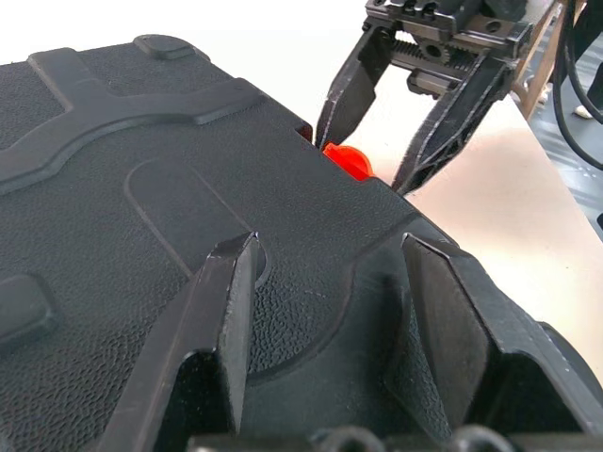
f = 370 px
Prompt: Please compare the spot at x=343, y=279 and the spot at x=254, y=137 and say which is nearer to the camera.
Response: spot at x=343, y=279

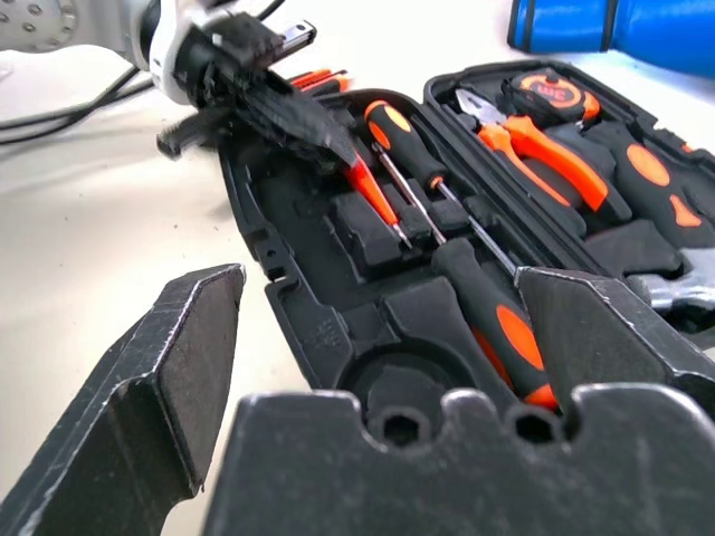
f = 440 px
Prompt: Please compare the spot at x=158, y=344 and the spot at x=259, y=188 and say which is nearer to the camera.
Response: spot at x=158, y=344

